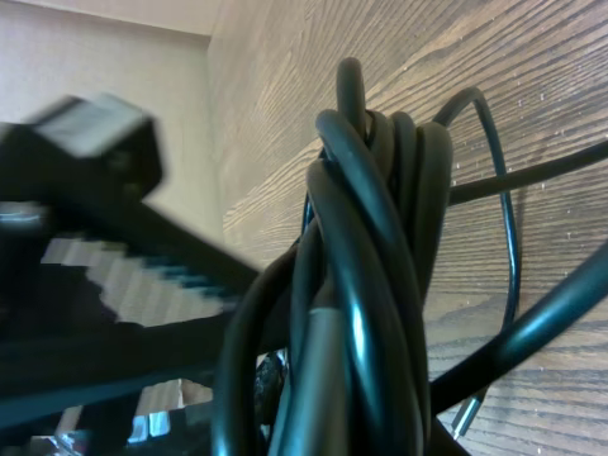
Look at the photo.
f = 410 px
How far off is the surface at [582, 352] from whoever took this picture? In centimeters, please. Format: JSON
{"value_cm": 17.9}
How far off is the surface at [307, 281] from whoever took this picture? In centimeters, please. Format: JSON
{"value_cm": 8.0}
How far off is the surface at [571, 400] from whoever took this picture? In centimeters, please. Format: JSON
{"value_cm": 18.5}
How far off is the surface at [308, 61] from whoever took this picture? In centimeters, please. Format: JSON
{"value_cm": 43.9}
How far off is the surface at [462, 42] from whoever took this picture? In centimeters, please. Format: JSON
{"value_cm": 23.4}
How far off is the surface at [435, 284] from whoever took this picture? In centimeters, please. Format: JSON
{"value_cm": 27.3}
